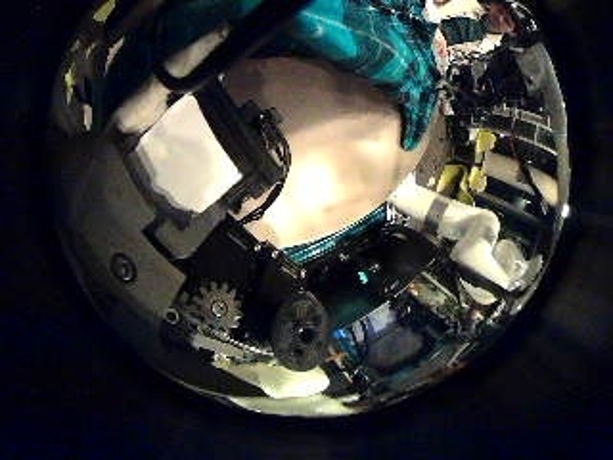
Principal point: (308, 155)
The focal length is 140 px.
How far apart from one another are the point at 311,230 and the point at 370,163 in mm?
162

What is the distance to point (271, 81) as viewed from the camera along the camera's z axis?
17.1 cm

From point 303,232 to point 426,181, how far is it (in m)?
2.32

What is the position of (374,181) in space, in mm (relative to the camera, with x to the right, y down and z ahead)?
(129, 51, 267)

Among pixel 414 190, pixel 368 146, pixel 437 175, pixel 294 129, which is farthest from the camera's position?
pixel 437 175

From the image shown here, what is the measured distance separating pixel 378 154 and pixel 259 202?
0.22 meters

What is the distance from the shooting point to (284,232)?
0.22 meters

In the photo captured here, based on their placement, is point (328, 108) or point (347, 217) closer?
point (328, 108)

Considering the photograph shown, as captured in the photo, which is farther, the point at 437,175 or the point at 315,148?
the point at 437,175

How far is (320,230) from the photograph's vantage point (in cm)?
24.8

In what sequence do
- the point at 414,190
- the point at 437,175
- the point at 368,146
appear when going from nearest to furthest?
1. the point at 368,146
2. the point at 414,190
3. the point at 437,175

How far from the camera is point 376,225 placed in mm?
407

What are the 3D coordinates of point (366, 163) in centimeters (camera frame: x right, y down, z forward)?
(10.5, 1.6, 25.1)

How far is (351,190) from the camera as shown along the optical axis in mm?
251

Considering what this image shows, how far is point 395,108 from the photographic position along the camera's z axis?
9.90 inches

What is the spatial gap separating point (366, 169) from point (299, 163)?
0.13m

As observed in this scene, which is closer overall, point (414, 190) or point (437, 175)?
point (414, 190)

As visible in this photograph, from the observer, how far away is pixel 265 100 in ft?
0.57

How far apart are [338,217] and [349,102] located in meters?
0.20

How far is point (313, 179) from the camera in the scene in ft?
0.72

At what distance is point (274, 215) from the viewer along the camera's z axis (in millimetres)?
210

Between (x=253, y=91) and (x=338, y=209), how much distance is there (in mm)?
233

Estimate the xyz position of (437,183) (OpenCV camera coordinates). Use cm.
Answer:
(223.0, 48.3, 194.1)
